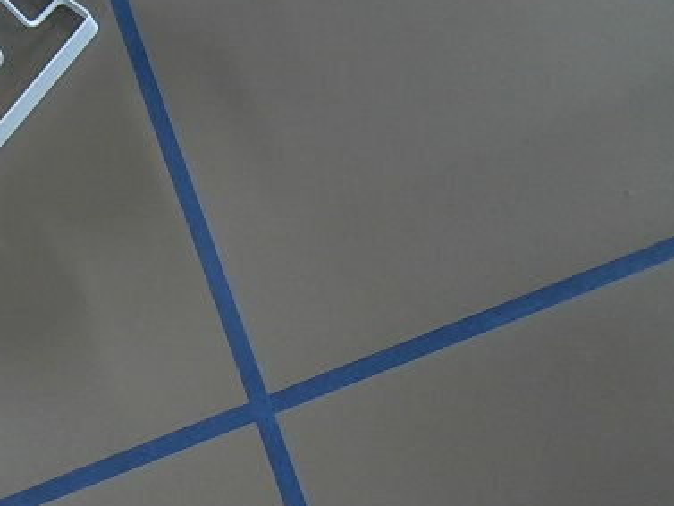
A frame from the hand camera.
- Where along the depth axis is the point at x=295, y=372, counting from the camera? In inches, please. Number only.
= 16
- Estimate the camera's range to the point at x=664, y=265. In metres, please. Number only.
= 0.41
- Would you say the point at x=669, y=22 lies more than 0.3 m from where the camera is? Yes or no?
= yes
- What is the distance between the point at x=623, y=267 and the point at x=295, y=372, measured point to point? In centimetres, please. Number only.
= 17
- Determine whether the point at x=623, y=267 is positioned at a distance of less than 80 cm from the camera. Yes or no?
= yes
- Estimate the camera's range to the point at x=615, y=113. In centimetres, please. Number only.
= 43
